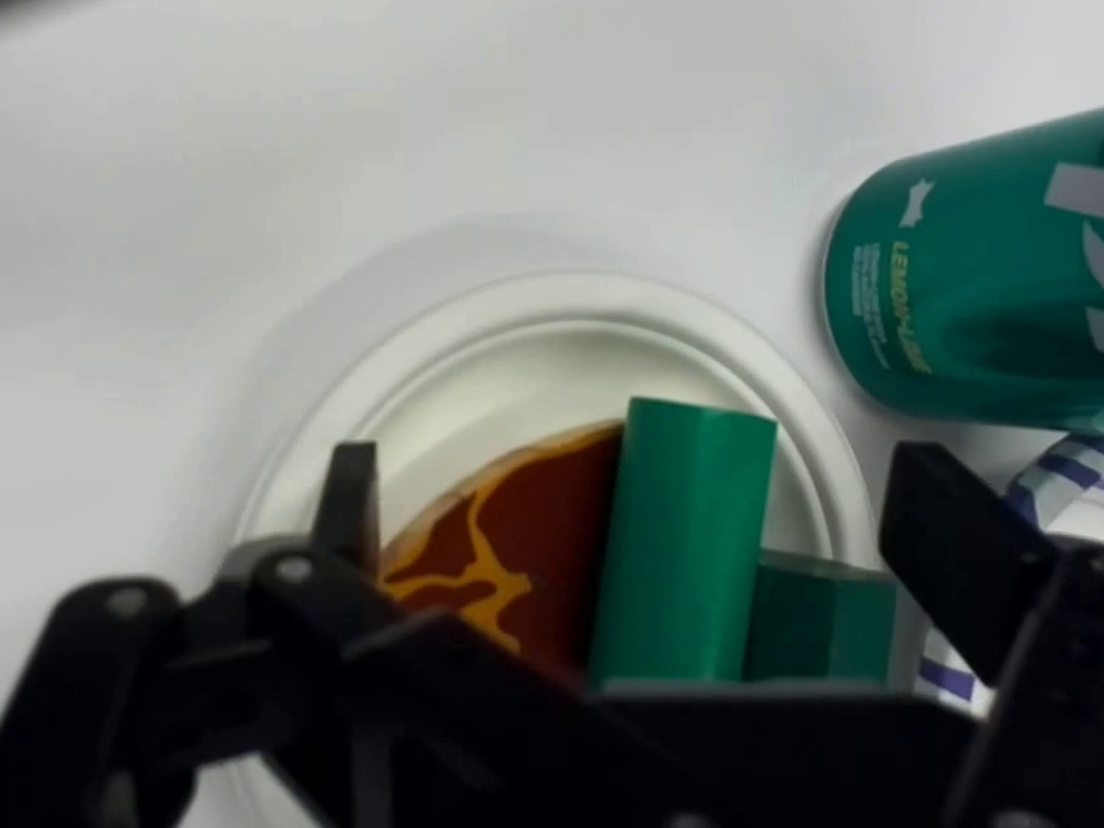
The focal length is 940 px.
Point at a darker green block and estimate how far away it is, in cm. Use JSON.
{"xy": [823, 623], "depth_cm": 18.6}
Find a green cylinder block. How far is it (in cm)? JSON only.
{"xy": [688, 535], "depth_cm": 18.0}
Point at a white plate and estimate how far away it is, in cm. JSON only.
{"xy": [575, 298], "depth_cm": 19.9}
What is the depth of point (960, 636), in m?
0.136
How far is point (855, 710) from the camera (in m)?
0.094
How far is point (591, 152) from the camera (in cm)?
21.4
